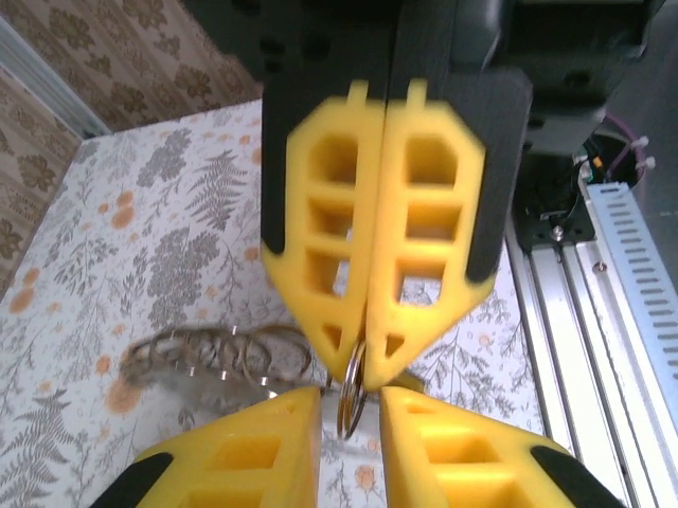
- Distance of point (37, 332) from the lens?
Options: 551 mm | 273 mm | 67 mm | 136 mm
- 551 mm
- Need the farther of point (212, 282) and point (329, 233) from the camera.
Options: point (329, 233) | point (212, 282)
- point (212, 282)
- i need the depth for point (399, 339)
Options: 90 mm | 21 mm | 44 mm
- 90 mm
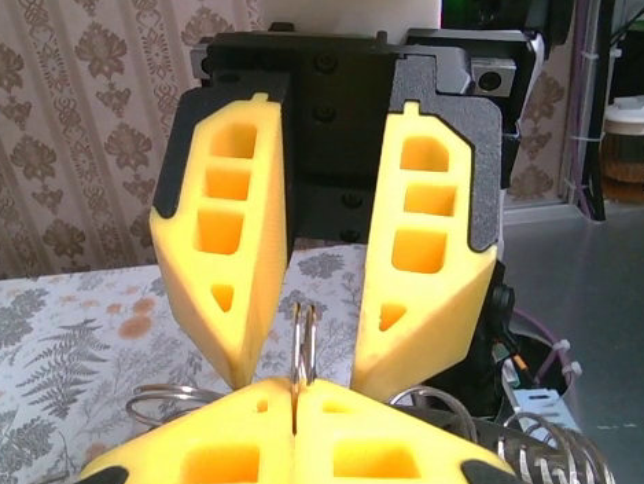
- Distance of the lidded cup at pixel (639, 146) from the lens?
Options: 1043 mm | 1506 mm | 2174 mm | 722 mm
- 722 mm
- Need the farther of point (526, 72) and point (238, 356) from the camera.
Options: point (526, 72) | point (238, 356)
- point (526, 72)
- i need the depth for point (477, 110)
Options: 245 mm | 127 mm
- 127 mm
